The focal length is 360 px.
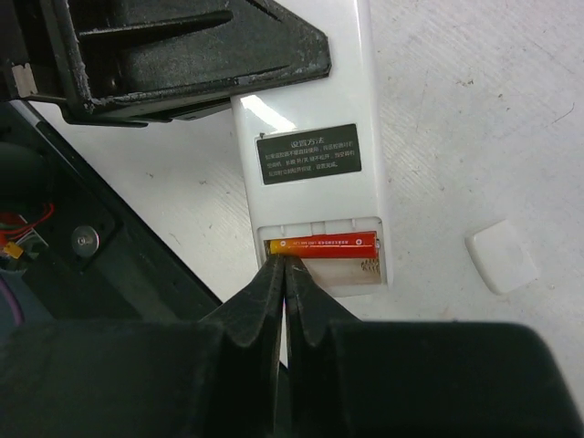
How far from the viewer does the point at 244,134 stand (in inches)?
5.20

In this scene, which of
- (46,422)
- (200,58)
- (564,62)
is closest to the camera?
(46,422)

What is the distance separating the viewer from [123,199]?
0.335m

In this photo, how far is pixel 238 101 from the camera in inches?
5.11

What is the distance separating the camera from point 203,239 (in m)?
0.320

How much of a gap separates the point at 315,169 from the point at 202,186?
8.16 inches

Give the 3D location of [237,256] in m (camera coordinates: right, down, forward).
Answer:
(-0.046, 0.034, 0.313)

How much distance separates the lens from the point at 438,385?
0.031m

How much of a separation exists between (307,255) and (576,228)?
0.763 feet

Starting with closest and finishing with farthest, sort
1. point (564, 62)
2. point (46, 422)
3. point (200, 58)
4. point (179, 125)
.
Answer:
point (46, 422), point (200, 58), point (564, 62), point (179, 125)

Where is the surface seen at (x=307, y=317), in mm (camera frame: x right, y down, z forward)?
(4, 23, 82)

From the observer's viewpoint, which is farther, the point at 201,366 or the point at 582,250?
the point at 582,250

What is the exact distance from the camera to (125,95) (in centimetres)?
12.0

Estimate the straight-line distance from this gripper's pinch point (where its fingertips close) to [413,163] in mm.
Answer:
175

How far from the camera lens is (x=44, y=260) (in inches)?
13.90

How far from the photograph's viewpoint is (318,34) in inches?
4.54

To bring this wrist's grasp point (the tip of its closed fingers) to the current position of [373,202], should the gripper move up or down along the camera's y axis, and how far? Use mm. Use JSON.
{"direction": "up", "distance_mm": 24}

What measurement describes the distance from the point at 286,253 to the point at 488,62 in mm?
234

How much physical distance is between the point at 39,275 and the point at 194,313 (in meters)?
0.170

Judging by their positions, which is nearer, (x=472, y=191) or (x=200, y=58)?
(x=200, y=58)

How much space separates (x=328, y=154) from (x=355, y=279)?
0.161 feet

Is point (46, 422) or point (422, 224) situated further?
point (422, 224)

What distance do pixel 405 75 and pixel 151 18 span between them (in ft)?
0.707

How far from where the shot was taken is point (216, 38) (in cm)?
11.9

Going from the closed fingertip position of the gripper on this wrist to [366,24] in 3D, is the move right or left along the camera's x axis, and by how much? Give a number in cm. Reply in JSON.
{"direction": "right", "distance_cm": 2.8}

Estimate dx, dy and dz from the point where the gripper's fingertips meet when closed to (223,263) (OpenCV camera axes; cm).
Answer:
(-5.6, 2.1, 16.7)

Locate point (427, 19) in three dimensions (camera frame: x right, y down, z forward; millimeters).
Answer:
(106, -153, 274)
